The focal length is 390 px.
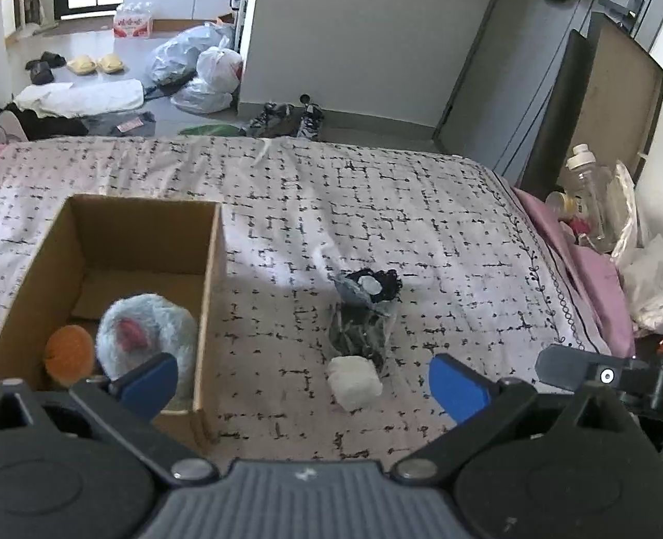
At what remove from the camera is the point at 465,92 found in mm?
1464

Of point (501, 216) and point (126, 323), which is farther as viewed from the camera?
point (501, 216)

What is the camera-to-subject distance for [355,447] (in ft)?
0.97

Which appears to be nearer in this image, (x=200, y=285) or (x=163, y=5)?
(x=200, y=285)

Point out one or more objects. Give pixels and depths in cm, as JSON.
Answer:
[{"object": "orange ball", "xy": [70, 352], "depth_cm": 24.8}, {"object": "open cardboard box", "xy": [213, 277], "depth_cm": 27.5}, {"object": "bed cover", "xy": [362, 199], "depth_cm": 53.3}, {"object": "fluffy blue-grey plush", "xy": [149, 329], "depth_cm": 23.5}, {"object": "white soft block", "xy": [355, 381], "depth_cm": 30.5}]

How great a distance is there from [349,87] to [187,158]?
1150 millimetres

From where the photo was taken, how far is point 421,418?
32.9 centimetres

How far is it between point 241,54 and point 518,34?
1080mm

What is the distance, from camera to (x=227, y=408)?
0.29 m

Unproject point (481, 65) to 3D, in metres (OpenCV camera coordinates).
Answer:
(0.632, -0.831, 1.341)

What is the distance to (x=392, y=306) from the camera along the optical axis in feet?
1.32

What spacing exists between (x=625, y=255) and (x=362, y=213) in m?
0.50

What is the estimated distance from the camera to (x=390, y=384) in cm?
34.6

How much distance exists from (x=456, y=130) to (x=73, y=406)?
1728 millimetres

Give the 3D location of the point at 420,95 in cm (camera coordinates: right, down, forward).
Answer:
(39.6, -75.4, 152.6)

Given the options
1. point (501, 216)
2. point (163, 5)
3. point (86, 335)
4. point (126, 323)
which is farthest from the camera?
point (163, 5)

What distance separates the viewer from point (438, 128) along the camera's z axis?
1.67m

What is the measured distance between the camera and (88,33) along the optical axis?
182.6cm
